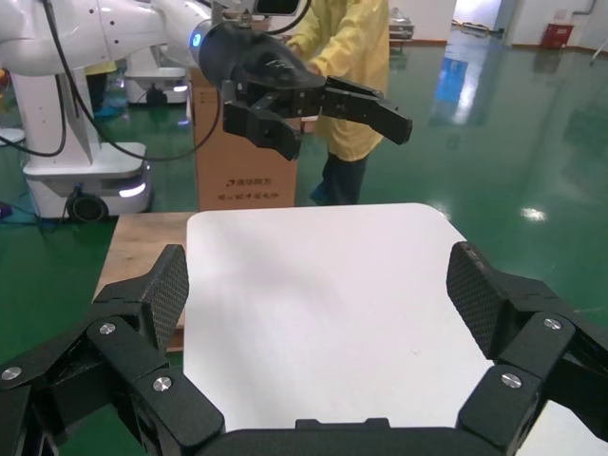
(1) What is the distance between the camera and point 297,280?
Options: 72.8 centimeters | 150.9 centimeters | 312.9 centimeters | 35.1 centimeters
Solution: 72.8 centimeters
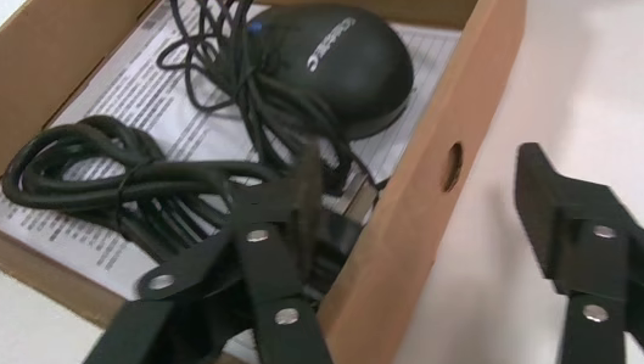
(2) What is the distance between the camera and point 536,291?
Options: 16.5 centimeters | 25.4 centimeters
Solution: 16.5 centimeters
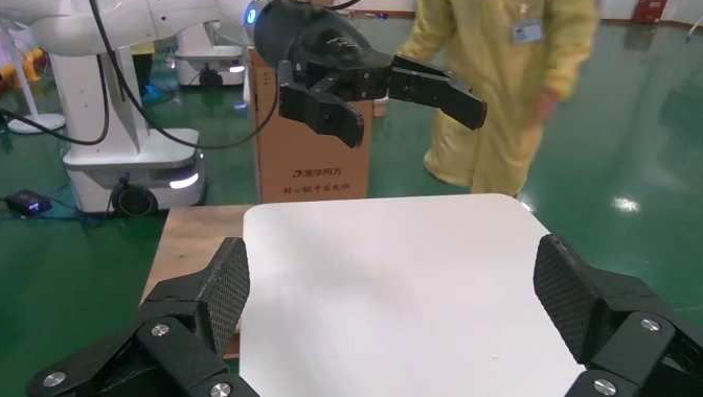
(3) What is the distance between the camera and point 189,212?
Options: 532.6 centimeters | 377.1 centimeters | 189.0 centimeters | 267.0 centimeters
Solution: 189.0 centimeters
